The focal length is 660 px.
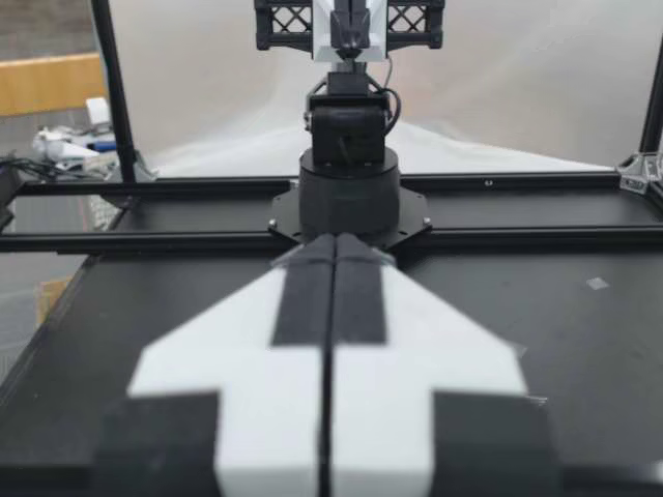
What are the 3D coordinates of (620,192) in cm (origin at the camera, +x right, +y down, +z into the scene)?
(41.8, -9.5, 94.6)

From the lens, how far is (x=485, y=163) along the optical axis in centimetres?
101.0

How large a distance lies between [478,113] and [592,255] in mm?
322

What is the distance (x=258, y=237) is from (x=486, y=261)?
0.274 metres

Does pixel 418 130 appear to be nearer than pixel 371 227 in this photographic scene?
No

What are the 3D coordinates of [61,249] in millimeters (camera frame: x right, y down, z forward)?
(-331, -11, 818)

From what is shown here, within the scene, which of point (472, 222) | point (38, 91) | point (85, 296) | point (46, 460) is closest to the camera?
point (46, 460)

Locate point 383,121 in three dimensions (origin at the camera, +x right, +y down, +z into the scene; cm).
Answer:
(6.1, -15.0, 72.6)

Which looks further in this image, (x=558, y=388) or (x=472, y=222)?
(x=472, y=222)

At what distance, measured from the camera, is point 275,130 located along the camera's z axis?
100.4 cm

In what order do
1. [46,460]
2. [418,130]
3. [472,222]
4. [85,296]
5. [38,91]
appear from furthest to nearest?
[38,91] → [418,130] → [472,222] → [85,296] → [46,460]

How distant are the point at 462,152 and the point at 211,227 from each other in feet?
1.355

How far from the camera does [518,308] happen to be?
0.689 metres

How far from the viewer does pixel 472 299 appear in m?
0.704

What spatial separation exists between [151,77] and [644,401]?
730 millimetres

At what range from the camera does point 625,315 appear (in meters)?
0.673

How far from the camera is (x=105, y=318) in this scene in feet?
2.243

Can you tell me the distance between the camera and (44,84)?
3.610m

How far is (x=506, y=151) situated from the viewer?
1.031 metres

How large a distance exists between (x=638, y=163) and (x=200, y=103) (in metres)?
0.637

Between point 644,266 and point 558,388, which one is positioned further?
point 644,266

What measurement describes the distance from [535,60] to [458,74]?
0.110 metres

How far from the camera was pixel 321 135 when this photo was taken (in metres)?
0.743
